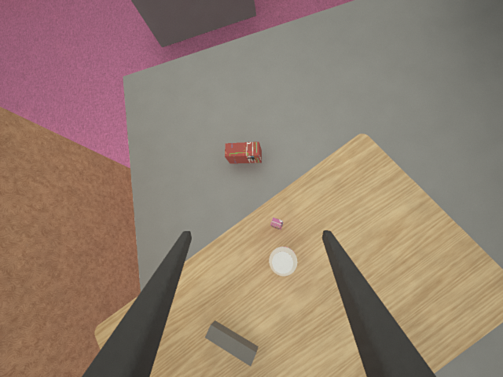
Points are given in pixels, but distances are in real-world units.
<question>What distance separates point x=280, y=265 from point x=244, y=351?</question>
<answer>roughly 17.1 cm</answer>
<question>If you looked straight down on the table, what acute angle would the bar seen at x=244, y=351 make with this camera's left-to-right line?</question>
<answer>roughly 25 degrees</answer>
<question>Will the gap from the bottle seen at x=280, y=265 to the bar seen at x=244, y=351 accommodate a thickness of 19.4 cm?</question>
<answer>no</answer>
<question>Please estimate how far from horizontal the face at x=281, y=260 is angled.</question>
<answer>roughly 0 degrees</answer>
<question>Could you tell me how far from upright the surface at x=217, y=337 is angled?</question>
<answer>roughly 90 degrees</answer>
